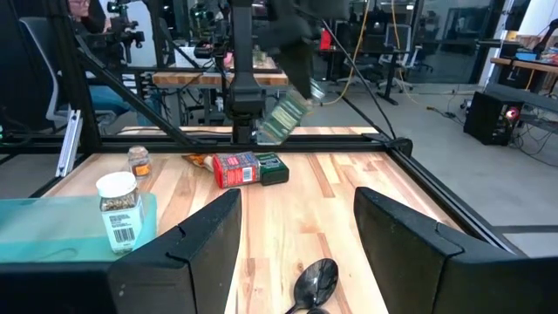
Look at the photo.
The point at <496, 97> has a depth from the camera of 2.9 metres.
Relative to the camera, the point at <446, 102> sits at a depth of 4.3 metres.
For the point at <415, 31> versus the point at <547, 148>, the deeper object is the point at <415, 31>.
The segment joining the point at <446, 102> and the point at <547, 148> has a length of 1.6 metres.
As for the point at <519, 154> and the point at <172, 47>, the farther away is the point at <519, 154>.
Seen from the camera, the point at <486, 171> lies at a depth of 2.5 metres.
